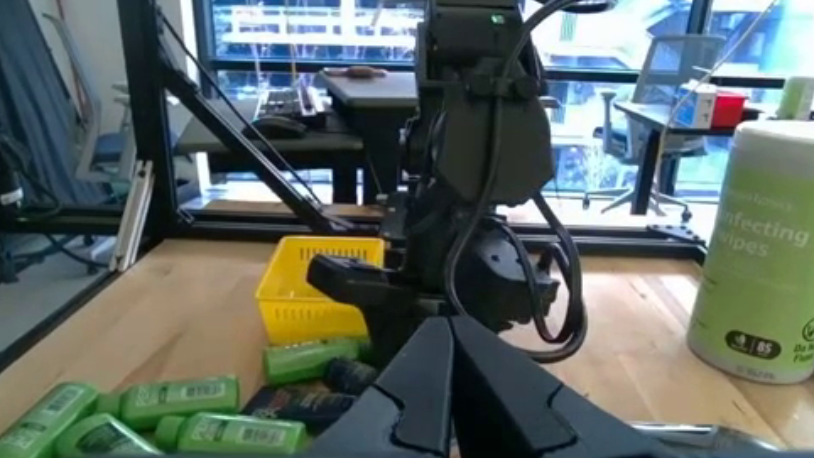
1. For the fingers to point straight at the green PERT bottle at x=19, y=452, how much horizontal and vertical travel is needed? Round it.
25 centimeters left, 19 centimeters down.
2. How big is the gap between the gripper tips and the yellow tray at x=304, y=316? Round it.
~39 centimeters.
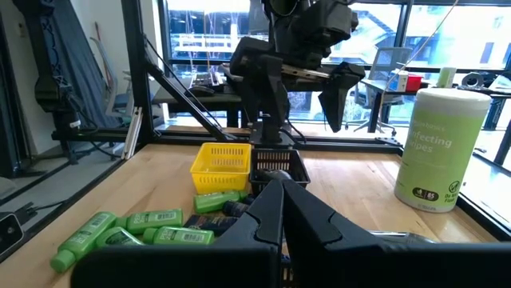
3. For the fingers to point straight at the cap at x=62, y=260, how much horizontal and vertical travel is needed? Round it.
26 centimeters left, 19 centimeters down.
4. How big is the gap between the gripper tips and the green PERT bottle at x=78, y=245? Round it.
~36 centimeters.
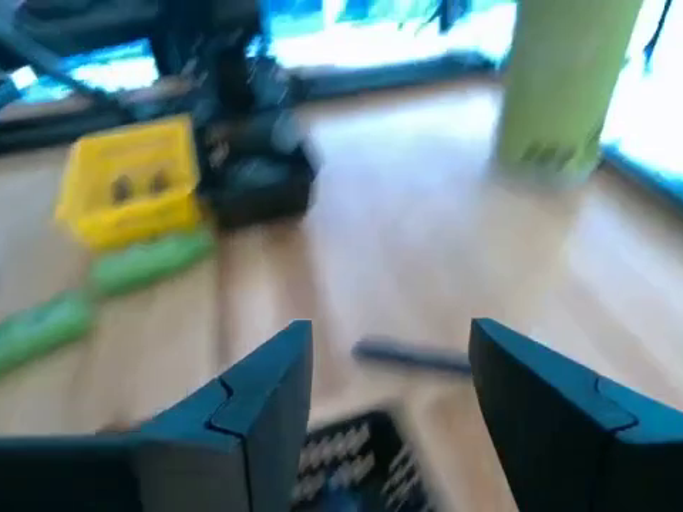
5. How big is the gap between the gripper tips and the small bright green plastic tube at x=148, y=262? Round it.
~32 centimeters.
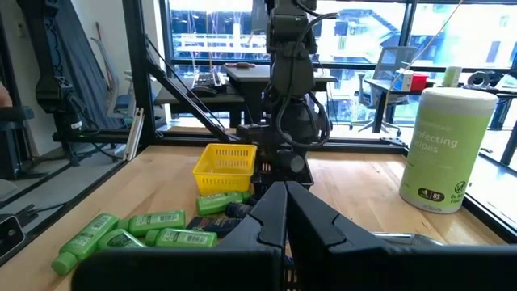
6. How big is the gap between the gripper tips and the cap at x=65, y=262? Round it.
~36 centimeters.
